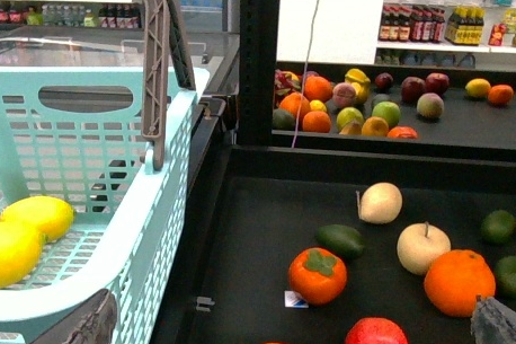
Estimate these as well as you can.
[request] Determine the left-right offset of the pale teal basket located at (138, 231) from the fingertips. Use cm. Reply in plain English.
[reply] The left-right offset of the pale teal basket located at (138, 231) with respect to the end effector is 6.5 centimeters to the left.
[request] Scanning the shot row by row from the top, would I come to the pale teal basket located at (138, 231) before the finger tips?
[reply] Yes.
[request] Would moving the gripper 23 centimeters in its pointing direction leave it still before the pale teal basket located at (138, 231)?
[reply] no
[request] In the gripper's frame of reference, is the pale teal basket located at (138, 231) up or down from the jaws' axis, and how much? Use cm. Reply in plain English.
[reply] For the arm to point straight at the pale teal basket located at (138, 231), its up/down shift in gripper coordinates is 4.8 centimeters down.
